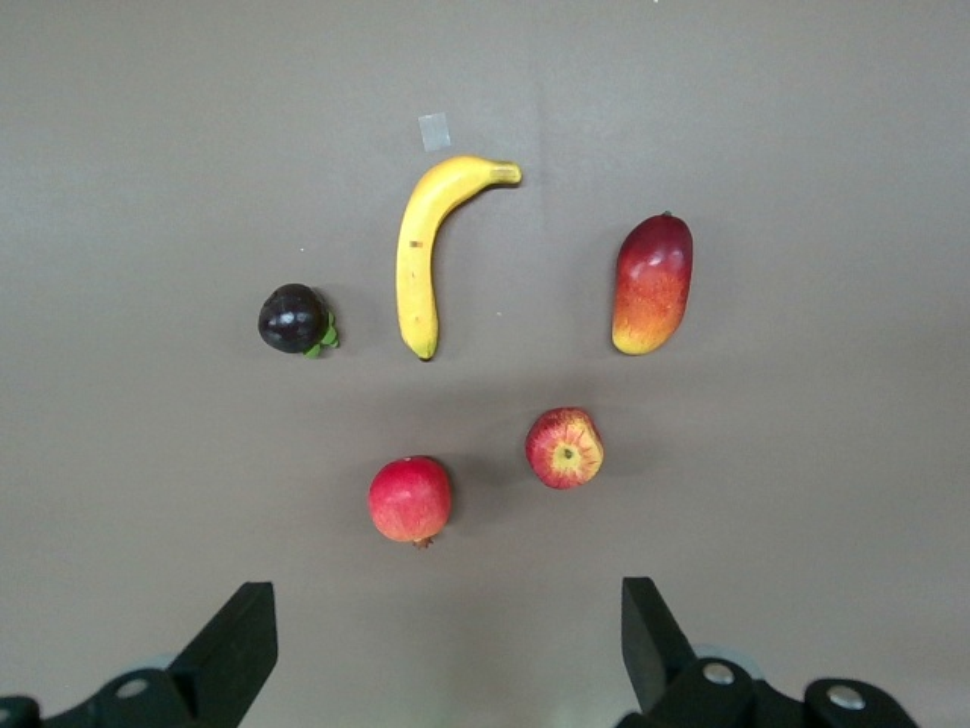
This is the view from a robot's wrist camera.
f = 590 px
If rows were numbered upward starting from the bottom edge, which of the banana or the apple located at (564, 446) would be in a lower-numbered row?
Answer: the apple
Which side of the apple needs a block so the small plain red fruit located at (409, 499) can't slide sideways into it, left or right, from the camera's view?
Answer: left
In image pixel coordinates, with x growing rightward, does the small plain red fruit located at (409, 499) have a smaller x value than the apple?
Answer: yes
